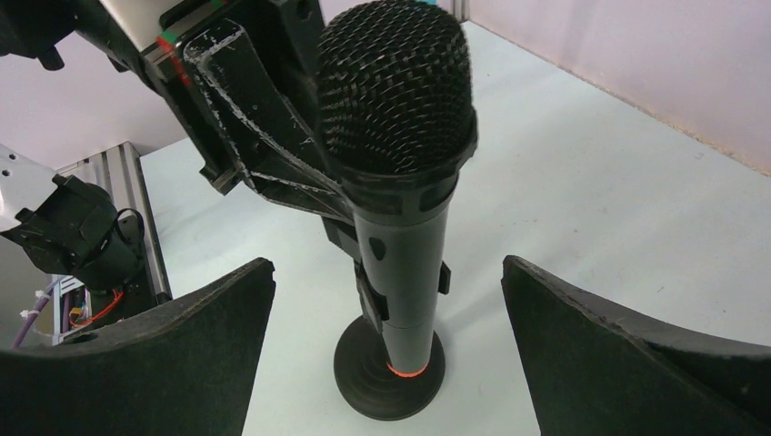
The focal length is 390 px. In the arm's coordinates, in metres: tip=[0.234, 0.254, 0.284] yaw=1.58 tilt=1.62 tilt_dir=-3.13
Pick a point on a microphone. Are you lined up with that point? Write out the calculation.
Microphone: pixel (397, 115)
Spot straight below the gripper: (391, 282)
Error right in the image ≈ 0.011 m
Error up in the image ≈ -0.003 m
Image right, in the arm's axes = (cos(yaw), sin(yaw)) = (cos(1.58), sin(1.58)) = (-0.009, 1.000)
Image up, in the arm's axes = (-sin(yaw), cos(yaw)) = (-1.000, -0.009)
Move = error right * image right + error up * image up = 0.011 * (-0.009, 1.000) + (-0.003) * (-1.000, -0.009) = (0.003, 0.011) m
Target = tip + move = (0.234, 0.254) + (0.003, 0.011) = (0.237, 0.265) m
Length of the move = sqrt(0.003^2 + 0.011^2) = 0.011 m
Lined up (within 0.02 m)? 0.011 < 0.02, so yes
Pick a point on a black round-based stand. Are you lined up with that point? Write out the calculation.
Black round-based stand: pixel (384, 395)
Spot straight below the gripper: (391, 282)
Error right in the image ≈ -0.035 m
Error up in the image ≈ 0.035 m (measured in the arm's xy plane; from this camera angle, the point appears below the landing spot)
Image right, in the arm's axes = (cos(yaw), sin(yaw)) = (cos(1.58), sin(1.58)) = (-0.009, 1.000)
Image up, in the arm's axes = (-sin(yaw), cos(yaw)) = (-1.000, -0.009)
Move = error right * image right + error up * image up = -0.035 * (-0.009, 1.000) + 0.035 * (-1.000, -0.009) = (-0.035, -0.035) m
Target = tip + move = (0.234, 0.254) + (-0.035, -0.035) = (0.199, 0.219) m
Length of the move = sqrt((-0.035)^2 + (-0.035)^2) = 0.049 m
Lined up (within 0.02 m)? 0.049 >= 0.02, so no
